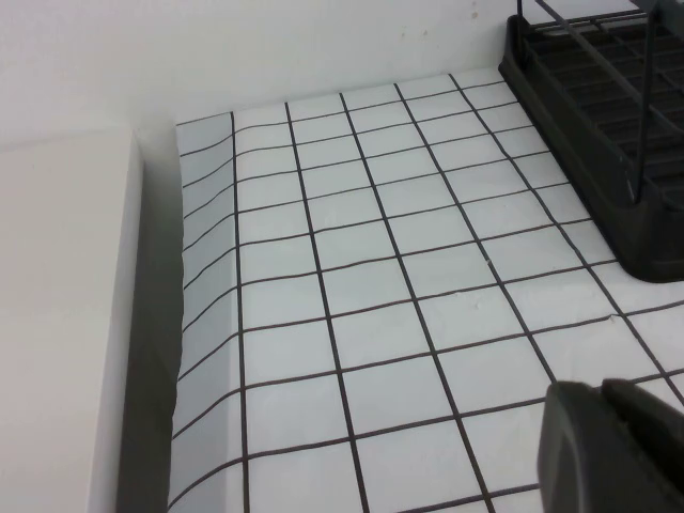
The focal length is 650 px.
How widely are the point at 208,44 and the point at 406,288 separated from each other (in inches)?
11.71

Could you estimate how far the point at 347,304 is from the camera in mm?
367

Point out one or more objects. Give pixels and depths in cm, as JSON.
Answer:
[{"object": "white block", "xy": [64, 322], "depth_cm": 38.6}]

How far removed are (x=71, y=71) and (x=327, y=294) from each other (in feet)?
1.056

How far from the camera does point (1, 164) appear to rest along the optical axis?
1.811 ft

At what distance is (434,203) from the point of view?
17.07 inches

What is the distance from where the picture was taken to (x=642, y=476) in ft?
0.268

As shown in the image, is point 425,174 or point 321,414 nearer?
point 321,414

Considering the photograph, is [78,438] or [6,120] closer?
[78,438]

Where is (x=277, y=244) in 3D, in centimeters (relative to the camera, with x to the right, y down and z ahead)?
(-4.4, -1.2, 42.0)

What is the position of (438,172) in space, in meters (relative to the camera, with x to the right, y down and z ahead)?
(0.067, -0.064, 0.463)

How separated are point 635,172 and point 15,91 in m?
0.478

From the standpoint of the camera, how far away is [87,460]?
307mm

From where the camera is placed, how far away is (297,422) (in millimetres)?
308

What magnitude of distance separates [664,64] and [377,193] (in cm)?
26.1

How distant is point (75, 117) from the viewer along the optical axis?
0.565 meters

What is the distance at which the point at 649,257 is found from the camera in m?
0.345
